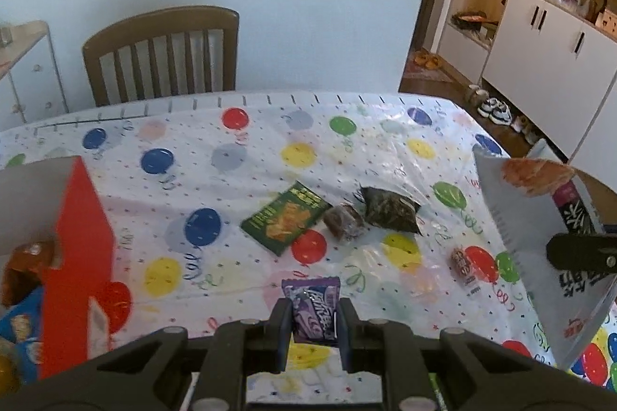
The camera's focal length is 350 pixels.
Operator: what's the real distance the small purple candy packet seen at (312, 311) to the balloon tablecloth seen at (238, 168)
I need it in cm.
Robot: ~29.5 cm
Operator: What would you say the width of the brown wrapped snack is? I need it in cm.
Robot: About 3.3 cm across.
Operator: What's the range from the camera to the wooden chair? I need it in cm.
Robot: Approximately 86.2 cm.
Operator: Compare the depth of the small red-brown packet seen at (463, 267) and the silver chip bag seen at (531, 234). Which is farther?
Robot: The small red-brown packet lies farther out.
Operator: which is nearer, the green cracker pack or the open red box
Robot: The open red box sits closer.
